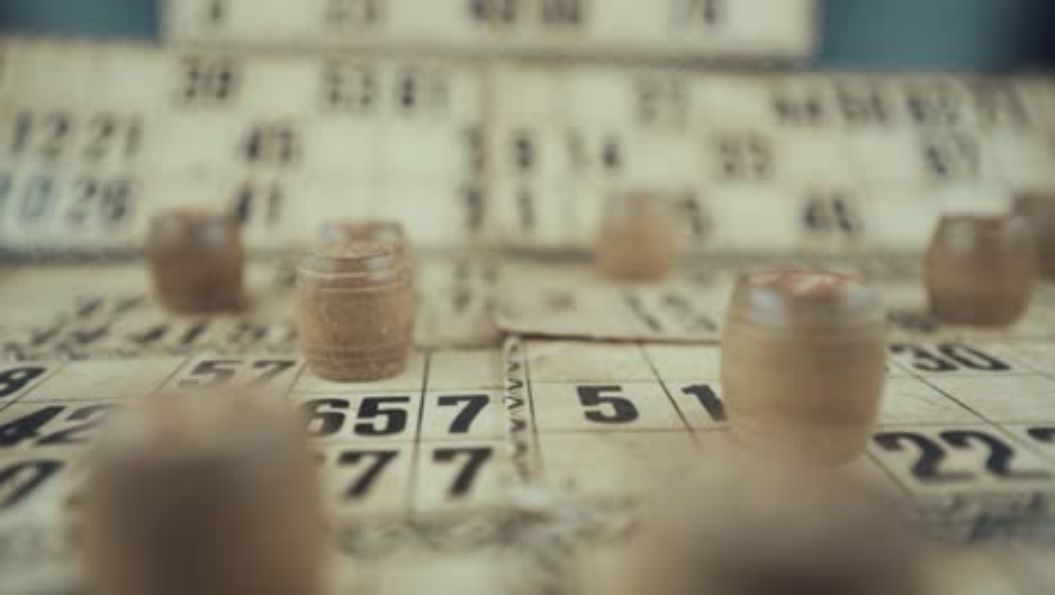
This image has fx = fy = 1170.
Depth reading at the spot at pixel x=898, y=458 (inches)? -> Depth: 6.8in.
Which object, the wooden lotto barrel @ x=803, y=363 or the spot at pixel x=765, y=499, has more distance to the camera? -> The wooden lotto barrel @ x=803, y=363 is further away.
The spot at pixel x=339, y=287 is how far from the camera (inches)? -> That's 7.6in.
Please tell me the depth of the spot at pixel x=454, y=467 as seen from the camera. Give it in inches. -> Depth: 6.7in.
Now find how far the spot at pixel x=765, y=499 is from the wooden lotto barrel @ x=803, y=363. Give it in inches. -> Around 1.5in.
If you measured straight from the spot at pixel x=898, y=458 to the spot at pixel x=454, y=467 with a ruler, what would you get (inches)? -> Around 2.6in.
